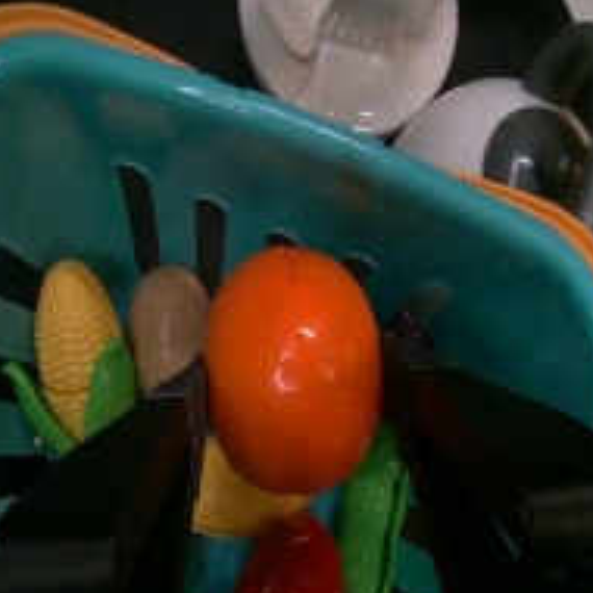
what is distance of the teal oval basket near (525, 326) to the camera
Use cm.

Roughly 17.9 cm from the viewpoint.

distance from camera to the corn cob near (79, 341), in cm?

It's roughly 19.5 cm from the lens.

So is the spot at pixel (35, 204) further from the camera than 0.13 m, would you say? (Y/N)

Y.

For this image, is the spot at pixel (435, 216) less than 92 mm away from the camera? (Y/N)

N.

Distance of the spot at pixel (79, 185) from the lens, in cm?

That's 18.8 cm.

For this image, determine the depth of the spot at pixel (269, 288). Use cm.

The camera is 13.6 cm from the spot at pixel (269, 288).

